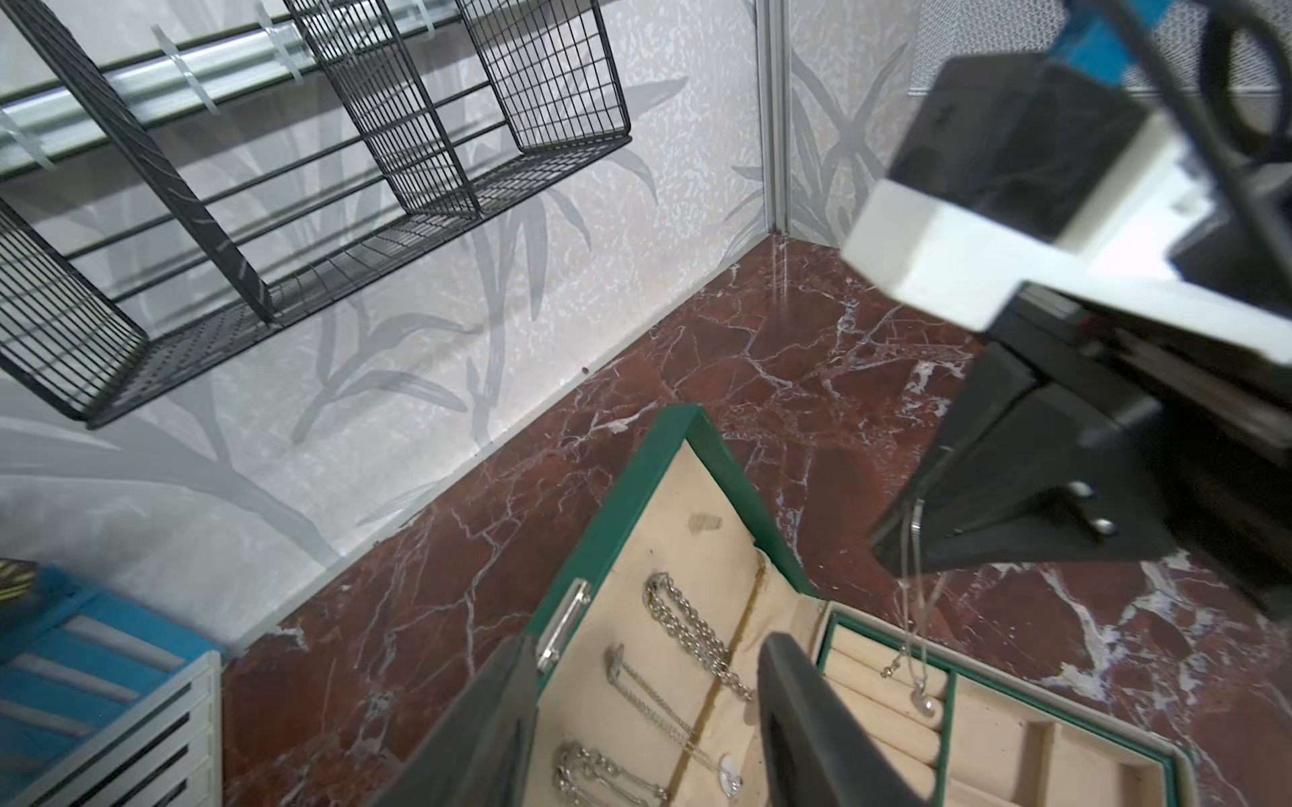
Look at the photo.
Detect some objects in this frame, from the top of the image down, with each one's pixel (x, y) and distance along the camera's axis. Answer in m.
green jewelry box: [683, 507], 0.247 m
white plastic basket: [165, 750], 0.383 m

